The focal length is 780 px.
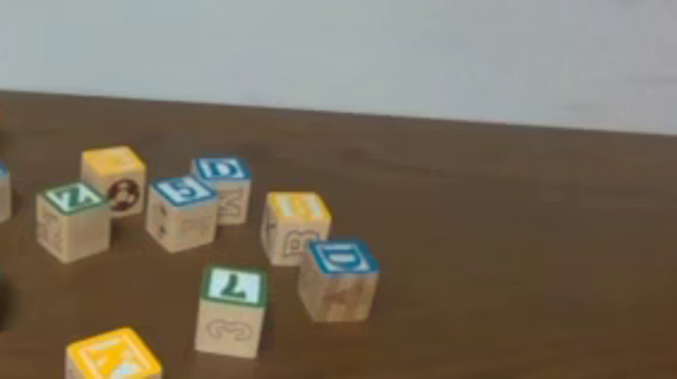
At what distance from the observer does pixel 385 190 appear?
537 millimetres

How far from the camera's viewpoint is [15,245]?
1.314 feet

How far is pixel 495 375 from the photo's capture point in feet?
1.268

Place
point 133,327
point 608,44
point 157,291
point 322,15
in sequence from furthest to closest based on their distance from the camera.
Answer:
point 608,44 → point 322,15 → point 157,291 → point 133,327

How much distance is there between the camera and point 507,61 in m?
0.657

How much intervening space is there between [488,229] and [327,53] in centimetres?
19.6

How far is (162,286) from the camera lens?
1.290ft

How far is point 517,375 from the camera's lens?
390 mm

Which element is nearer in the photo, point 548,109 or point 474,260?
point 474,260

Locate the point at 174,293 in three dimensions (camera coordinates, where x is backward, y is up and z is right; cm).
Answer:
(-39.1, -5.4, -8.5)

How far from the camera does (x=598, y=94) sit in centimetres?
68.8

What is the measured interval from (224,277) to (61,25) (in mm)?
303

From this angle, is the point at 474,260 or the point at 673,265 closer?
the point at 474,260

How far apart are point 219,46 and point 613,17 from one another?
1.005 ft

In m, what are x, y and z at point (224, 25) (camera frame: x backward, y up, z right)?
(-0.591, 0.125, -0.088)

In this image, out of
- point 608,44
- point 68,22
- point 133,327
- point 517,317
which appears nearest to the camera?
point 133,327

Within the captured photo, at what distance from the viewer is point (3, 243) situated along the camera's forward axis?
40.0 centimetres

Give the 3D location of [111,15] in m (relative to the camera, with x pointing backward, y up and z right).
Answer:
(-0.568, 0.131, -0.170)

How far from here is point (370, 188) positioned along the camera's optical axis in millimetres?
534

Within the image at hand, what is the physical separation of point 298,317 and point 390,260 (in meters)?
0.086

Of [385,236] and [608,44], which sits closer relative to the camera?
[385,236]

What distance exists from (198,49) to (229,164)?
0.165 meters

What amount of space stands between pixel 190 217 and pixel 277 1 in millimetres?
233
